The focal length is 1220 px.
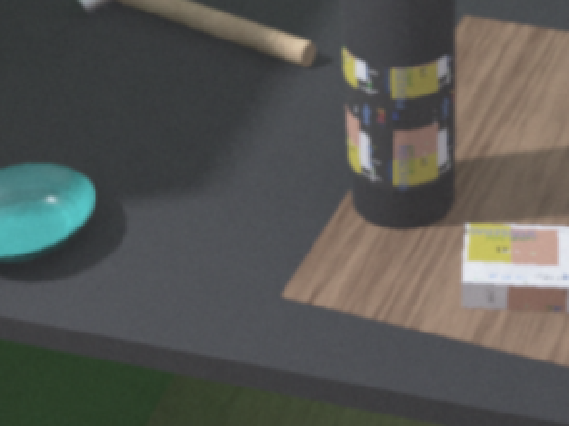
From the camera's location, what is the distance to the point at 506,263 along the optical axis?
36.07 inches

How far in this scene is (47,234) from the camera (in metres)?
1.026

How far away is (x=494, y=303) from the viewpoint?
91.2cm

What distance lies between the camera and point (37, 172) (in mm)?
1063

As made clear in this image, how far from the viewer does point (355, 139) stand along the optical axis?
97.1cm

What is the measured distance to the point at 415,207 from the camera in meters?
0.985
